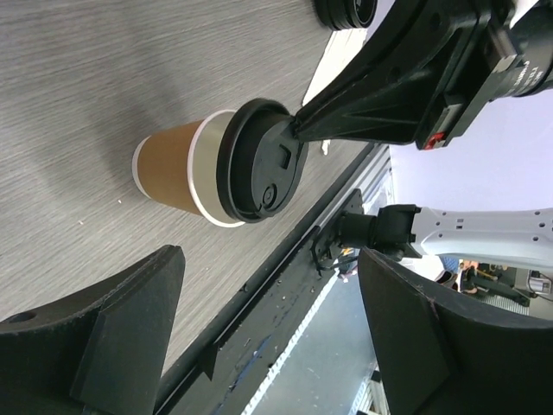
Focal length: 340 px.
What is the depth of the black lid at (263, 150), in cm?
23.3
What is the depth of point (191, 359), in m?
0.379
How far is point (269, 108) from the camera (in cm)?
22.8
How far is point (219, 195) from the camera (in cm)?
21.6
